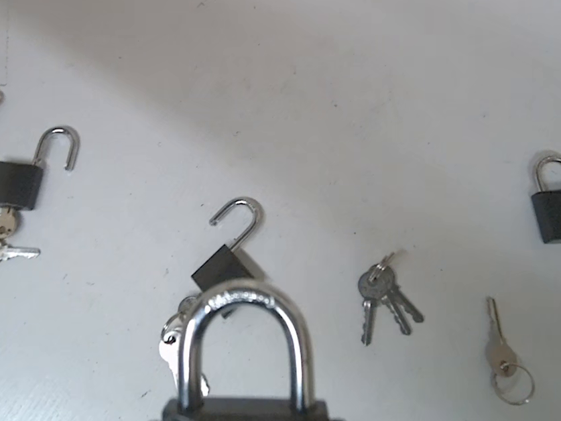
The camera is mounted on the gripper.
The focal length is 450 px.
What distance is the point at (488,378) from the camera at? Answer: approximately 26.2 centimeters
Answer this for the image: the point at (124,85) closer to the camera than the point at (344,301)? Yes or no? Answer: no
What is the distance between the camera and the point at (1,171)? Answer: approximately 28.9 centimeters
Find the depth of the point at (153,110). Answer: approximately 31.2 centimeters
depth of the point at (210,76) Answer: approximately 32.0 centimeters
Estimate the camera's range to the point at (130,201). Answer: approximately 29.3 centimeters
